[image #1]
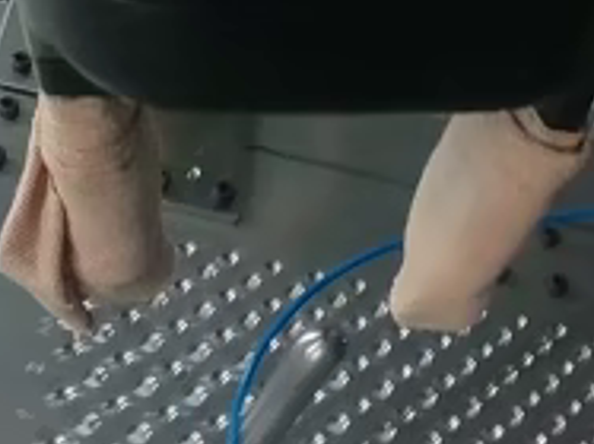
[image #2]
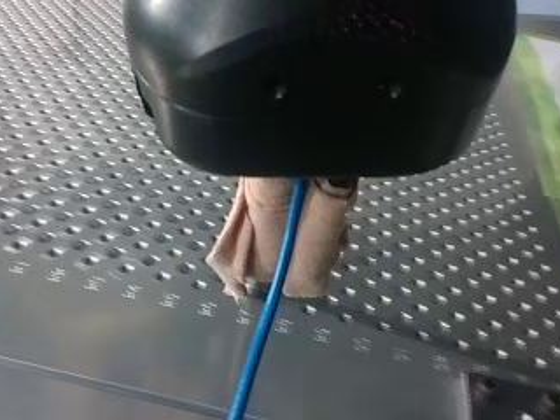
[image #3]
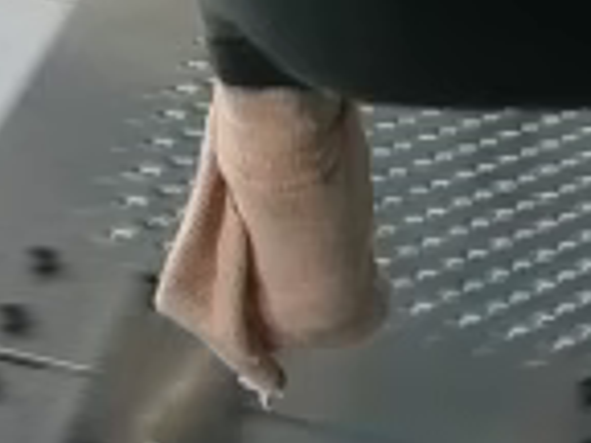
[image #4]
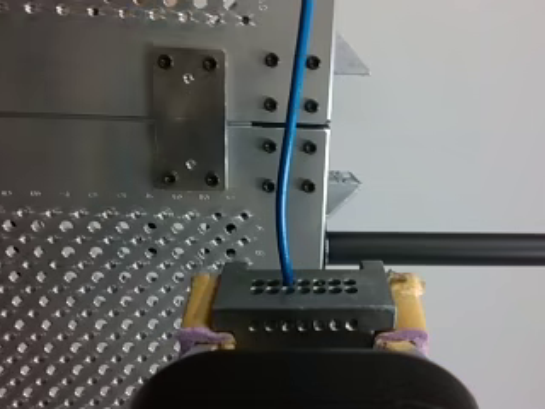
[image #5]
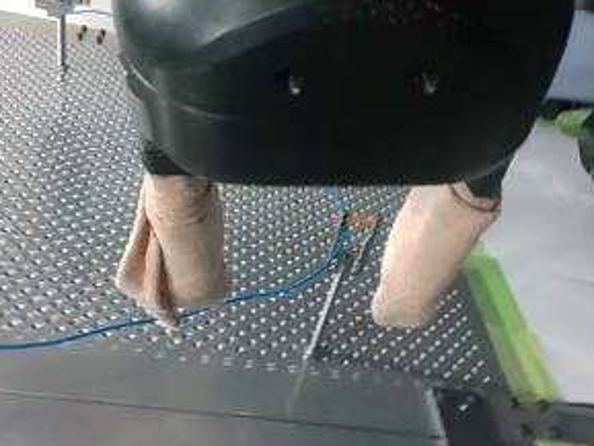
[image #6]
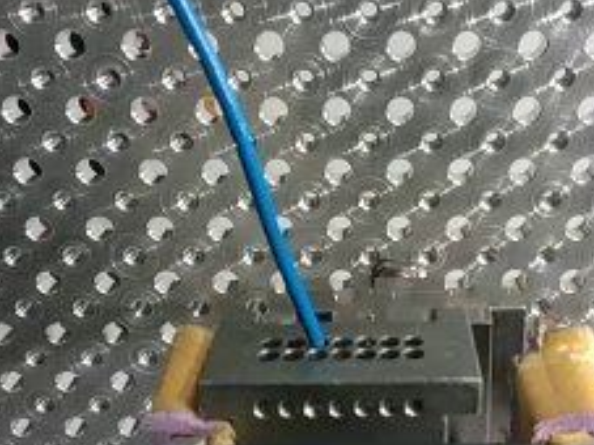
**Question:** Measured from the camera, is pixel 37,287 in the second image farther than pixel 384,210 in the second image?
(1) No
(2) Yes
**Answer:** (1) No

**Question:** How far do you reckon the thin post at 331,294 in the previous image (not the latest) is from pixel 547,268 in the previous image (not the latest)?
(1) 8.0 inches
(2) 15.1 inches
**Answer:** (2) 15.1 inches

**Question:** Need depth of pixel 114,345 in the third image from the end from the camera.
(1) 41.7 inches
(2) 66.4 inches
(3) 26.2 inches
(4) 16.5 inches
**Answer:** (4) 16.5 inches

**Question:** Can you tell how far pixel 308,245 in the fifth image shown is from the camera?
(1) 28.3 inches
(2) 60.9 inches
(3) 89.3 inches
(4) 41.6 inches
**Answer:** (1) 28.3 inches

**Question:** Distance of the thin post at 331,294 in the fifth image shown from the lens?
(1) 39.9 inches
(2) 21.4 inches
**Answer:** (2) 21.4 inches

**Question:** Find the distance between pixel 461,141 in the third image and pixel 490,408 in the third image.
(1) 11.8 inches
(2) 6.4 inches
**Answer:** (2) 6.4 inches

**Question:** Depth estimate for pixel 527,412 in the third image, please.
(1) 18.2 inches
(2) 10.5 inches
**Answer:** (1) 18.2 inches

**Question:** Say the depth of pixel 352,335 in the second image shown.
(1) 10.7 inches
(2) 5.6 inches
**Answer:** (1) 10.7 inches

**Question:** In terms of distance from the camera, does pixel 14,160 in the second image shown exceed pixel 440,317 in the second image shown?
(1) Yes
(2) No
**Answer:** (1) Yes

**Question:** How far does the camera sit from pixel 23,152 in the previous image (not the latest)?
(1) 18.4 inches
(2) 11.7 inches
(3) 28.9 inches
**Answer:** (3) 28.9 inches

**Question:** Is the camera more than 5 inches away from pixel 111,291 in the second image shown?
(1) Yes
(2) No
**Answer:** (1) Yes

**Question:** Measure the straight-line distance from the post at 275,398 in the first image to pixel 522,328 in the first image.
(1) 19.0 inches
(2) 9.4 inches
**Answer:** (2) 9.4 inches

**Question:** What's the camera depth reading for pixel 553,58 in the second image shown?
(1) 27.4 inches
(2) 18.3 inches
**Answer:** (1) 27.4 inches

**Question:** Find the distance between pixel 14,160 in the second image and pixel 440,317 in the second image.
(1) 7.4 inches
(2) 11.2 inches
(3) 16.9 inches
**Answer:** (2) 11.2 inches

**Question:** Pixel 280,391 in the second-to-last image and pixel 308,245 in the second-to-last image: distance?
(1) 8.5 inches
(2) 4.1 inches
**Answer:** (1) 8.5 inches

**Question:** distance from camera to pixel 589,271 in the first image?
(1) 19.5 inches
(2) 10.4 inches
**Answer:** (1) 19.5 inches

